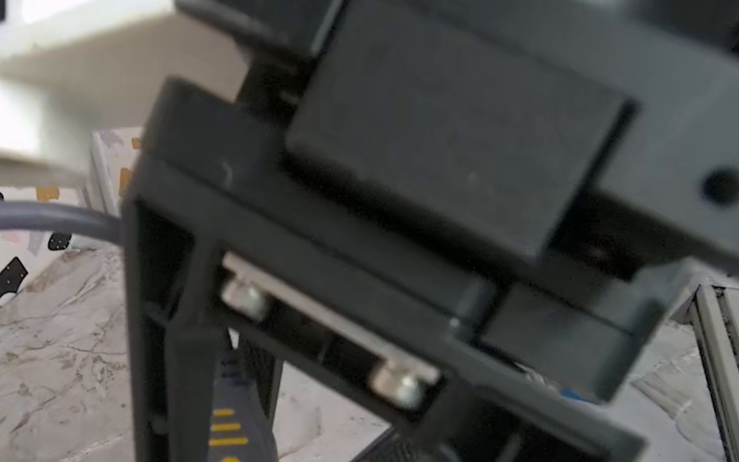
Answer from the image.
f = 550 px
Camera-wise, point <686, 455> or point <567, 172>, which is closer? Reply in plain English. I'd say point <567, 172>.
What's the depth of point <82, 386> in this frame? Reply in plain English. Estimated at 18.8 inches.
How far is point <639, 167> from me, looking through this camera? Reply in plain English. The camera is 2.1 inches from point <639, 167>.
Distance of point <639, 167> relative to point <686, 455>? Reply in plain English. 19.3 inches
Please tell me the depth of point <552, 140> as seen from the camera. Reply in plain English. Its depth is about 2.1 inches.
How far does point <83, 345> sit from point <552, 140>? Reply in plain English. That's roughly 22.8 inches.
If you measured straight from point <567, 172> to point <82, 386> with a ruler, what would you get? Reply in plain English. That's roughly 21.0 inches.
